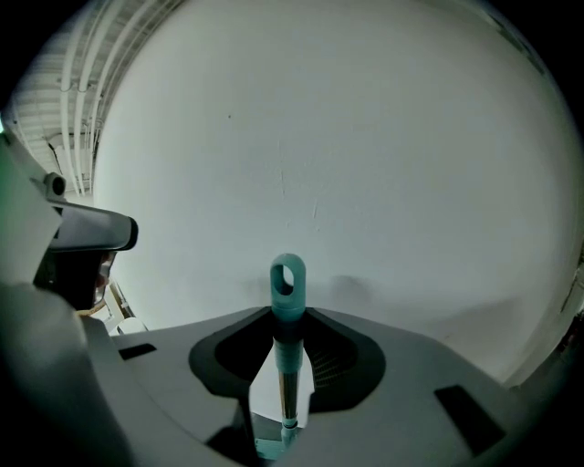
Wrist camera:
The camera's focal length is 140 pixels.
How much extra depth does point (179, 243) have over point (406, 175)? Roughly is fine. Say it as you would aloud. Answer: Eighty-three millimetres.
Report the depth value at point (312, 122). Roughly is fine. Say it as you would aloud. Answer: Eighty-six millimetres.
Camera distance of point (350, 240)? Roughly is fine. Say it as you would aloud. Answer: Ninety-eight millimetres.
Between point (179, 243) and point (312, 122), what's the distance? Roughly is fine. Say it as you would aloud. Answer: Two hundred seven millimetres.
Range to point (276, 202)? Roughly is fine. Say it as you would aloud. Answer: One hundred ten millimetres.
Does the gap between the lens and point (203, 276) exceed 370 millimetres? True or false? Answer: False.
What's the distance from my viewpoint to point (353, 225)? Roughly is fine. Say it as you would aloud. Answer: Ninety-six millimetres.
Work out how far point (406, 175) is from point (203, 276). Roughly is fine. Say it as you would aloud. Answer: Two hundred thirty-one millimetres.
